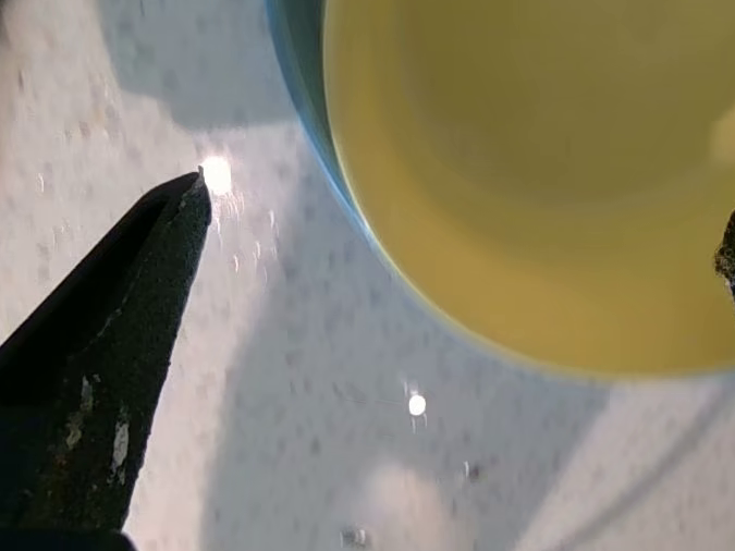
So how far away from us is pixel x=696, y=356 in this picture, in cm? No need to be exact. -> I'd estimate 13 cm.
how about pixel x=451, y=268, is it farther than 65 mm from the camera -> Yes
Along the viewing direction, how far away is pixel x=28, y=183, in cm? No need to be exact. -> Roughly 14 cm.
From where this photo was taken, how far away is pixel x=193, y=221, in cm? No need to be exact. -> I'd say 12 cm.
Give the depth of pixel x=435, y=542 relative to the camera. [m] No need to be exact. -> The camera is 0.22 m from pixel x=435, y=542.
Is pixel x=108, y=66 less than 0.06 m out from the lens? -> No
